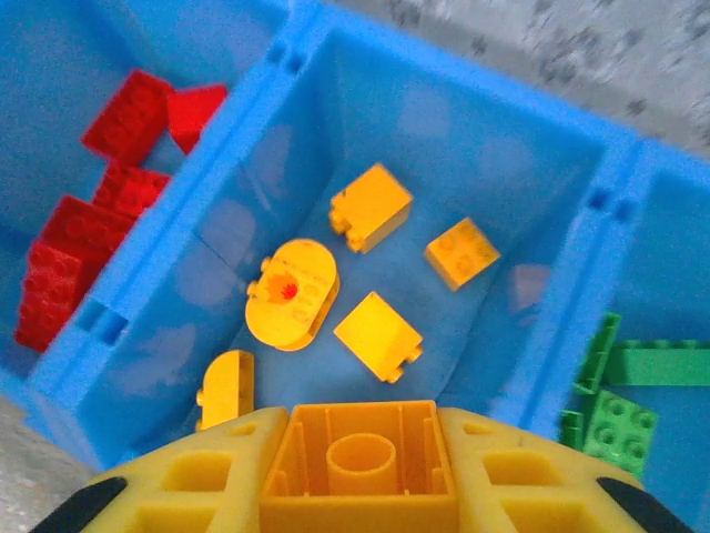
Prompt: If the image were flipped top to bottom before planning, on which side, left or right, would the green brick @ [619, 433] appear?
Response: right

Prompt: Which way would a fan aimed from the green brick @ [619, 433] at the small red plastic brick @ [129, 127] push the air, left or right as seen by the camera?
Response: left

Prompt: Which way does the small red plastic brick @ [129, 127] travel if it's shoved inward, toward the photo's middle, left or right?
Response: right

